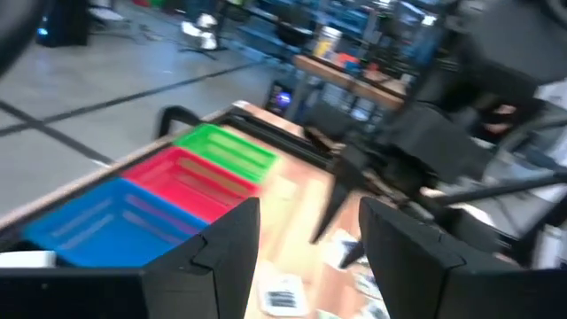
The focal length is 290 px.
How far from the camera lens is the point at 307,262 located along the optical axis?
0.42 meters

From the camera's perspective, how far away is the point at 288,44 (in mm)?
4122

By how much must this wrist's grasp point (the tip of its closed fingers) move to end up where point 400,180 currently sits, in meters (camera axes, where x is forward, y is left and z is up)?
(0.123, -0.084, 0.004)

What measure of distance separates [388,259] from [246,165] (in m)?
0.48

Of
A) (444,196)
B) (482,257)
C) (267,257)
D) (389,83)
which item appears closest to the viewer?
(482,257)

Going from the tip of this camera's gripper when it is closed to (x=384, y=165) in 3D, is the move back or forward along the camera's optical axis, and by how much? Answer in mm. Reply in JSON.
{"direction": "forward", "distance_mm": 127}

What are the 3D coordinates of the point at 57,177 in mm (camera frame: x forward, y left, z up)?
(1488, 1196, -81)

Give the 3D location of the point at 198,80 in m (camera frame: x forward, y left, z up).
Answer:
(3.279, 0.990, 0.938)

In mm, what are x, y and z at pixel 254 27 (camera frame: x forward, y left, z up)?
(4420, 474, 2075)

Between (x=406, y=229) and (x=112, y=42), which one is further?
(x=112, y=42)

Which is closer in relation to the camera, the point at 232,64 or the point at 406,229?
the point at 406,229

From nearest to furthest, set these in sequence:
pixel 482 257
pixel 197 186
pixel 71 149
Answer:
pixel 482 257
pixel 197 186
pixel 71 149

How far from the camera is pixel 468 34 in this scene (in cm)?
18.6

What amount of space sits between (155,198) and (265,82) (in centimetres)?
391.6

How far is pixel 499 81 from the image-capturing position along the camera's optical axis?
0.19m

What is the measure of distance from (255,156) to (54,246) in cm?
33.9

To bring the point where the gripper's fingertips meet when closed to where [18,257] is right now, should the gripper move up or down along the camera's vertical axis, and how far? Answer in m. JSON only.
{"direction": "down", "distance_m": 0.061}

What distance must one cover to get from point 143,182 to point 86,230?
0.09m

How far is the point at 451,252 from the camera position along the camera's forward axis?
0.06 m

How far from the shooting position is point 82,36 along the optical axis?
9.577 ft

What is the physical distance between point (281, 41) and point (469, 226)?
14.624ft

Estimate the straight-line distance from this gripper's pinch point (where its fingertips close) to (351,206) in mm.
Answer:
495

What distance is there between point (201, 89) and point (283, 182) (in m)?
2.84

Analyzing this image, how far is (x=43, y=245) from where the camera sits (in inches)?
9.95

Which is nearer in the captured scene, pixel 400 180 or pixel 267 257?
pixel 400 180

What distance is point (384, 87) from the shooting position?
1922 millimetres

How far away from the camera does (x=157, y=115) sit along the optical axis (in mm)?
2370
